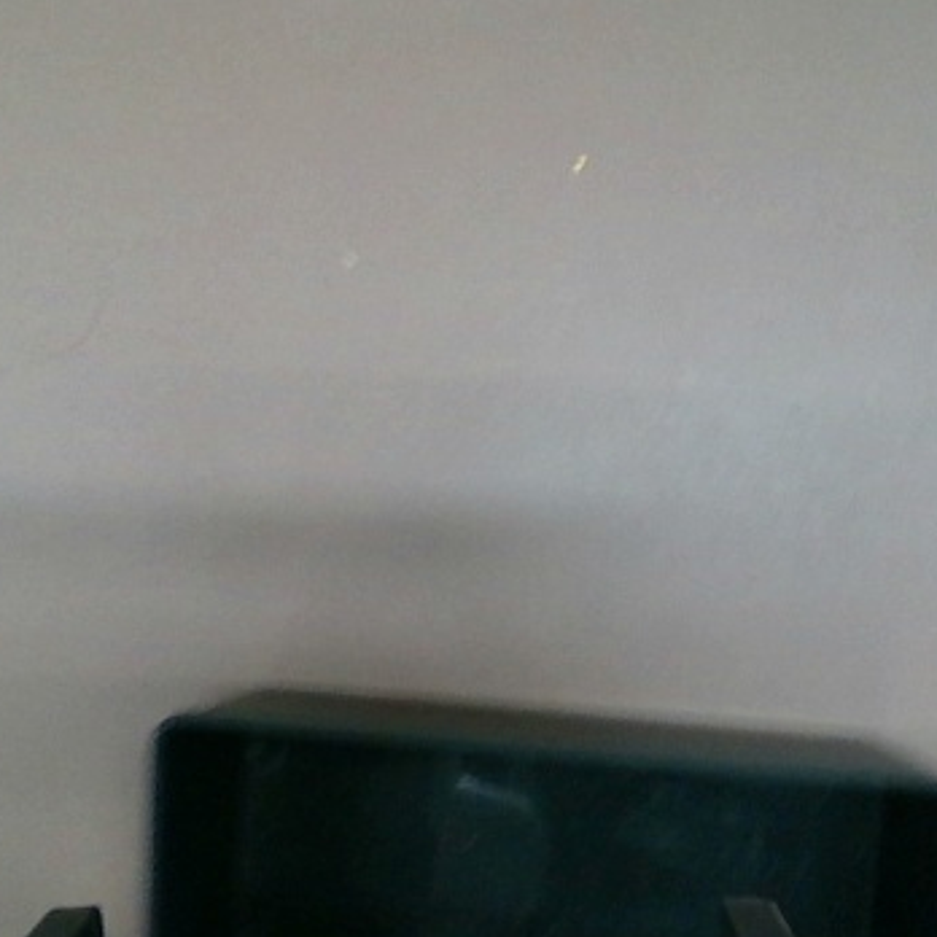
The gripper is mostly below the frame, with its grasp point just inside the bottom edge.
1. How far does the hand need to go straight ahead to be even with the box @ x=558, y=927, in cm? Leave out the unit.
30.9
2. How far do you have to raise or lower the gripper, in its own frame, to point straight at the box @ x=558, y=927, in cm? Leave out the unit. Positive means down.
16.0
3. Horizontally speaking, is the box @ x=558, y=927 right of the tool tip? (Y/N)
Y.
